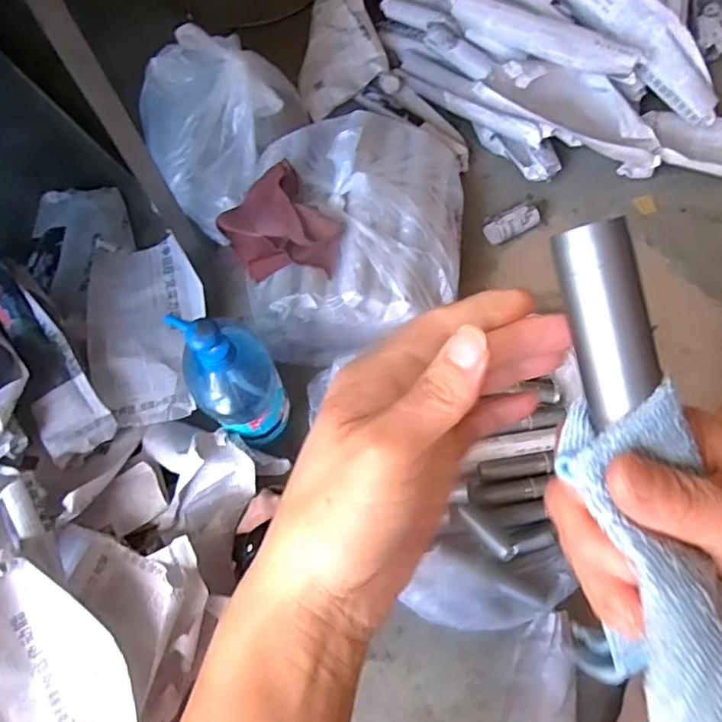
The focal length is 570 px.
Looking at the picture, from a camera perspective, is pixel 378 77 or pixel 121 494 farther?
pixel 378 77

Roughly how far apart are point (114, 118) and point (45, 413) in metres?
0.358

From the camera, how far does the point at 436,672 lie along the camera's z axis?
0.658 metres

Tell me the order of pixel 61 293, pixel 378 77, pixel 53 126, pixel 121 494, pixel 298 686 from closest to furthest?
pixel 298 686 < pixel 121 494 < pixel 61 293 < pixel 378 77 < pixel 53 126

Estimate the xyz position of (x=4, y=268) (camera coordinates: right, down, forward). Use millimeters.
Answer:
(-449, -117, 725)

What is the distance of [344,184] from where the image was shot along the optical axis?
0.695 m

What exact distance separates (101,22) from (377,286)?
0.675 m

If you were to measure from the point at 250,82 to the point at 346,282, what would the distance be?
299mm

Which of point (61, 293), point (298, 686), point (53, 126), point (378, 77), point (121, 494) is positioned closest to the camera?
point (298, 686)

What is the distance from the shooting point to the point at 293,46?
1059 millimetres

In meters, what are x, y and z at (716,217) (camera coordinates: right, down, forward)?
(0.497, -0.200, 0.804)

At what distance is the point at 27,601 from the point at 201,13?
3.083 ft

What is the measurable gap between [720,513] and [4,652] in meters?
0.649

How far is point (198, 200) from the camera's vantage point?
783mm

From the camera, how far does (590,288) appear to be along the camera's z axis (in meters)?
0.198

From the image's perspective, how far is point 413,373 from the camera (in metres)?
0.216

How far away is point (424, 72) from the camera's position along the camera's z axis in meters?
0.897

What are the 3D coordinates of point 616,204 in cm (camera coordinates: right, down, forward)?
(36.6, -22.5, 82.3)

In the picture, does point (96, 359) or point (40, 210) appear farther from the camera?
point (40, 210)

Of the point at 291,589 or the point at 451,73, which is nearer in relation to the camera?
the point at 291,589

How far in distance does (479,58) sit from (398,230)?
0.331 meters

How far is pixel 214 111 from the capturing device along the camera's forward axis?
0.739 meters

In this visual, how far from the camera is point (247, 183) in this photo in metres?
0.761
